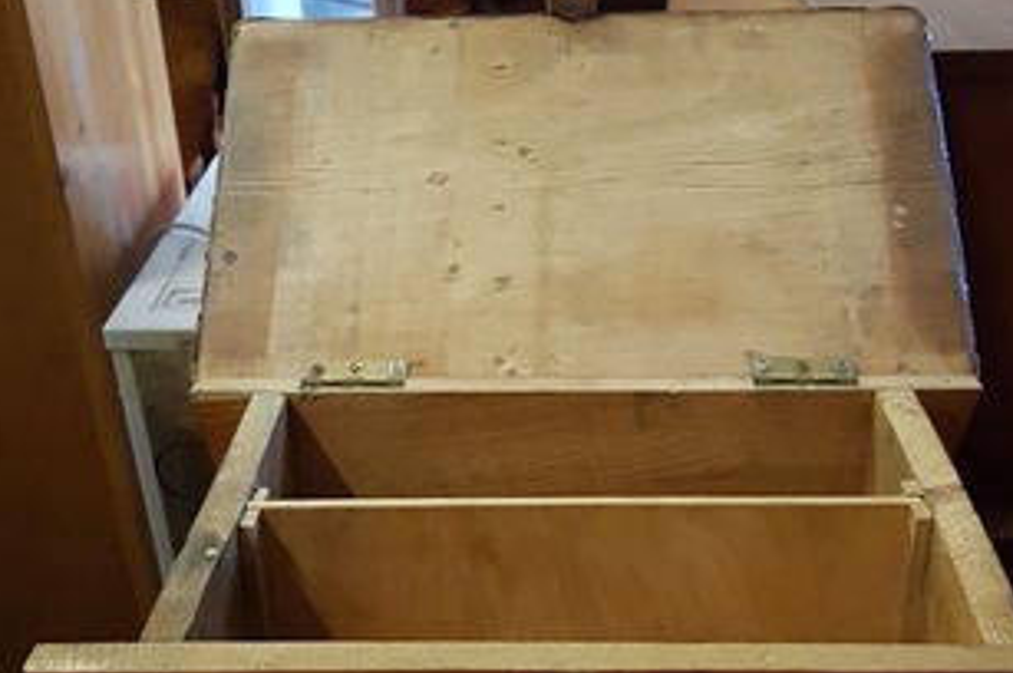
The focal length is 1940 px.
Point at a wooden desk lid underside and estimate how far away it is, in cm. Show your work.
Location: (585, 202)
Opposite edges: (216, 209), (948, 196)
Size in pixels = √((948 - 216)² + (209 - 196)²) = 732 px
Actual size ≈ 35.4 cm
Depth = focal length × actual size / size in pixels = 1940 × 35.4 / 732 = 93.8 cm
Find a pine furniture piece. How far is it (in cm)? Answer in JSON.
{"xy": [585, 526], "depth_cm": 84.4}
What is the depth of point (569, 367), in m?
0.91
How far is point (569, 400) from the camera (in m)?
0.90
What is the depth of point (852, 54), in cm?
94.8
